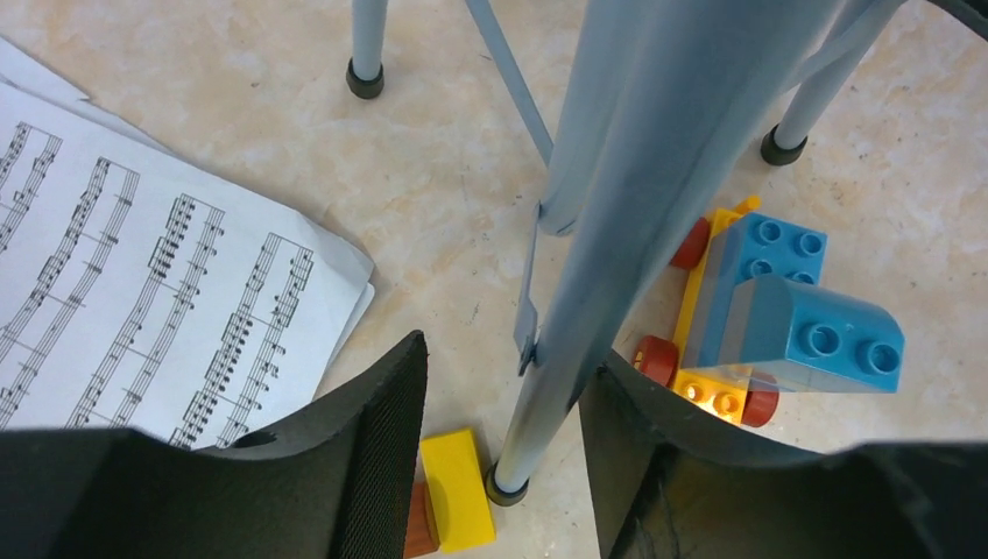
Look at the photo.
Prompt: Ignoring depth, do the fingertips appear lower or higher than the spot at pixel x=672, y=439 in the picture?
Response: Higher

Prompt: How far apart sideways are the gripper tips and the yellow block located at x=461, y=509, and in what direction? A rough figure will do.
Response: Left: 18 mm

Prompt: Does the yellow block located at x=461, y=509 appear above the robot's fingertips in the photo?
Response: No

